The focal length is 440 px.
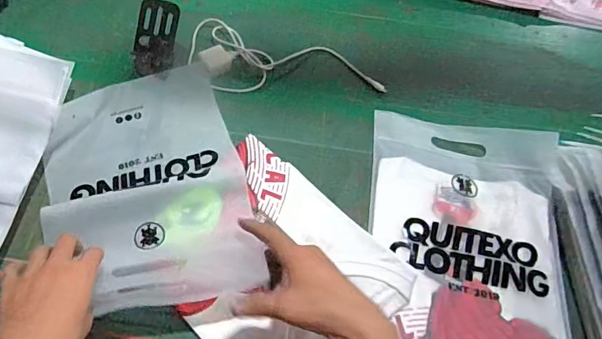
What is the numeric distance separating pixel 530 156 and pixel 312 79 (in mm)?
321

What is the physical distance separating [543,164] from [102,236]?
58.5 cm

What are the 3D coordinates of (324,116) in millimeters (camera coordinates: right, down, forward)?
(31, -82, 665)

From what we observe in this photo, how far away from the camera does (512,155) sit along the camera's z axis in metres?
0.670

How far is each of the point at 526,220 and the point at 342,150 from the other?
0.833 ft

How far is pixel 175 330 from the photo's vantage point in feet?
1.720

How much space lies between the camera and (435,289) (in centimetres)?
57.1

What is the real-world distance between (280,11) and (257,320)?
49.4 cm

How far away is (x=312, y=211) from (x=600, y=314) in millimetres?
343

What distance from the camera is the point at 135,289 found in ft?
1.542

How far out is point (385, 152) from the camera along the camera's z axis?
0.646 m

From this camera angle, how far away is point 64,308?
1.207ft

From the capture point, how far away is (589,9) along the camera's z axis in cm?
83.3

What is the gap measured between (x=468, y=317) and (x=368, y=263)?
0.124 metres

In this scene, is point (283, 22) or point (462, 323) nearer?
point (462, 323)

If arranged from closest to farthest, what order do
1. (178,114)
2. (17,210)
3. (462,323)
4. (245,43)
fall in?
(17,210)
(462,323)
(178,114)
(245,43)

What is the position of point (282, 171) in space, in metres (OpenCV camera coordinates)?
(-0.029, 0.001, 0.603)

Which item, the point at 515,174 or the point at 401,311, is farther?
the point at 515,174

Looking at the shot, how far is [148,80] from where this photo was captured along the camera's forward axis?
0.627 metres

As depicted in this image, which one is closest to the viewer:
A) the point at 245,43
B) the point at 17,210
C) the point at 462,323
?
the point at 17,210

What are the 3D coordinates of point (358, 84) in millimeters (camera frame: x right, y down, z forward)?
(86, -134, 698)

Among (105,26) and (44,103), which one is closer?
(44,103)

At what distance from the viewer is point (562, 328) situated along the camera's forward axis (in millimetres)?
588
